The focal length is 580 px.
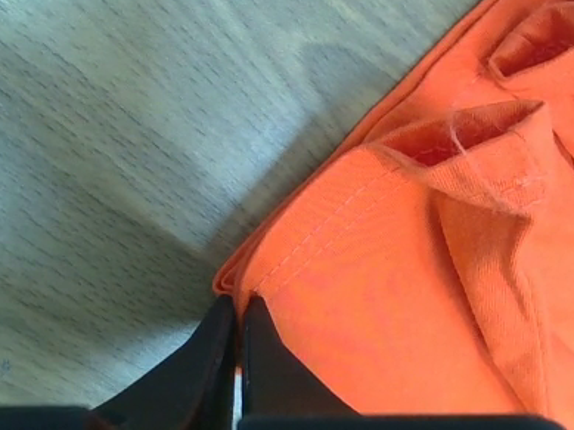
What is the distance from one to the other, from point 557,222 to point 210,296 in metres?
0.105

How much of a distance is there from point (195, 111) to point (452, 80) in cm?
6.6

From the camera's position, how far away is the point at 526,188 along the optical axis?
0.140 meters

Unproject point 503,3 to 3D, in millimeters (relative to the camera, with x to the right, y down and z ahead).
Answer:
(55, -53, 150)

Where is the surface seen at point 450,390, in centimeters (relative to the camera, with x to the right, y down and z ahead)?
(5.2, 5.6, 18.3)

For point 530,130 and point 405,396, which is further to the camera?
point 405,396

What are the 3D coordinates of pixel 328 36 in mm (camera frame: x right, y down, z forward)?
(10, -43, 141)

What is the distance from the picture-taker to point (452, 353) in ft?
0.586

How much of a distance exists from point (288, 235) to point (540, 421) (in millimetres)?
116

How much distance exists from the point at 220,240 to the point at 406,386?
7.7 cm

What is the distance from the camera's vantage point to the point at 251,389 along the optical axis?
0.086 meters

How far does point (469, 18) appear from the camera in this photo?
151 millimetres

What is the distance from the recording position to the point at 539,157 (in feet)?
0.460

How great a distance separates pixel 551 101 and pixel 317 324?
0.279 ft

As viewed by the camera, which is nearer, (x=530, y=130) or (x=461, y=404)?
(x=530, y=130)

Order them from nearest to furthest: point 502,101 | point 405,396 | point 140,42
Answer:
point 140,42 → point 502,101 → point 405,396

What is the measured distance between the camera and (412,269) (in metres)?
0.165

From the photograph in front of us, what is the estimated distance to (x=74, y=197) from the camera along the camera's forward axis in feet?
0.430

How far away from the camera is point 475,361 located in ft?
0.599

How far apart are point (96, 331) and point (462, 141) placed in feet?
0.331

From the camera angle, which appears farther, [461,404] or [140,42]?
[461,404]

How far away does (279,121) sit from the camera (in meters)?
0.143

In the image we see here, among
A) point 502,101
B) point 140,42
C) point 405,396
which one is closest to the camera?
point 140,42
